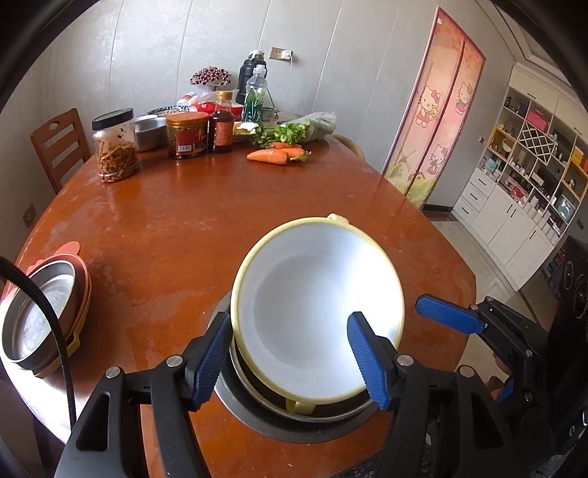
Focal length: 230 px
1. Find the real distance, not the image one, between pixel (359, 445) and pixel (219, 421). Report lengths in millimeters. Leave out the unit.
119
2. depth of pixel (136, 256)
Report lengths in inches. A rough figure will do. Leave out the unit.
9
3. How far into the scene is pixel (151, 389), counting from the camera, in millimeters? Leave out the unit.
56
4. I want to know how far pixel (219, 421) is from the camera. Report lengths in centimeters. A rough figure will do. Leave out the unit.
14
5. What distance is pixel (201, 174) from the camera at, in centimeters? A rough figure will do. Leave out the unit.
39
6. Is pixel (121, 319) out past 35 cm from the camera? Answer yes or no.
no
